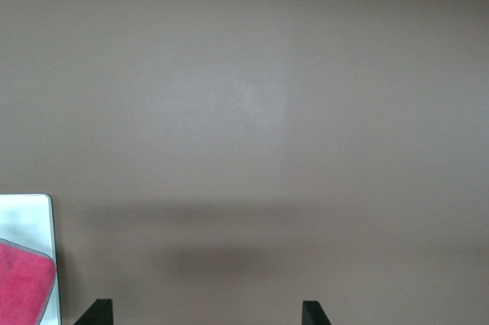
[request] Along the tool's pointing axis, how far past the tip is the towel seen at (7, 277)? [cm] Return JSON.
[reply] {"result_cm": 22.2}
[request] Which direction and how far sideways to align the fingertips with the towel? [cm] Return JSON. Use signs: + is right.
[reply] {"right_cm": -26.5}
